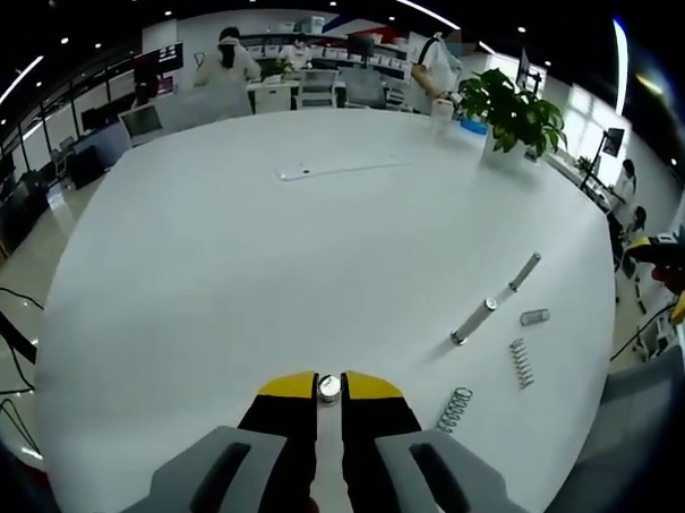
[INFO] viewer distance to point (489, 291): 24cm
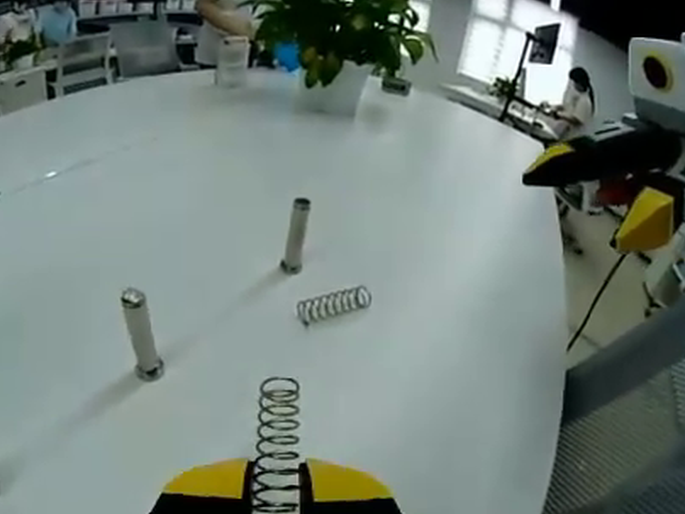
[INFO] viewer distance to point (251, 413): 17cm
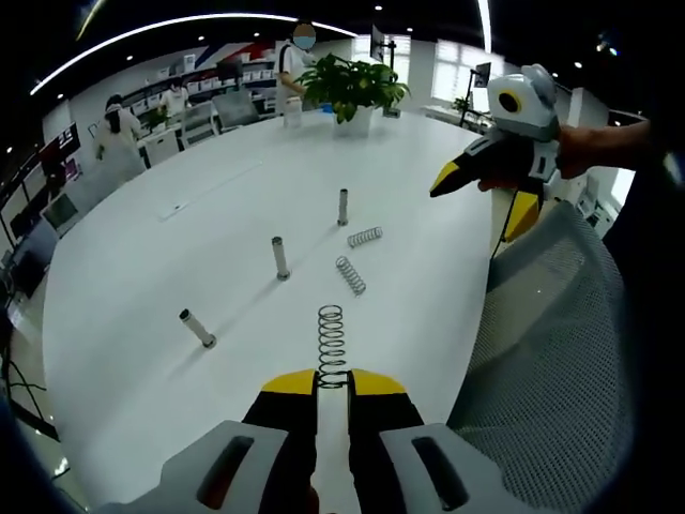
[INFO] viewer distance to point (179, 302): 24cm
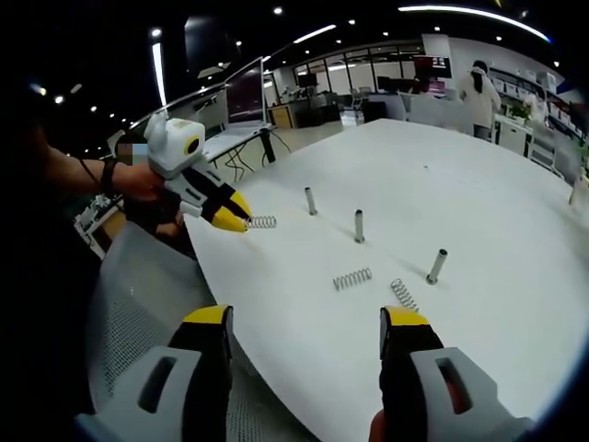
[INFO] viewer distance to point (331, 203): 41cm
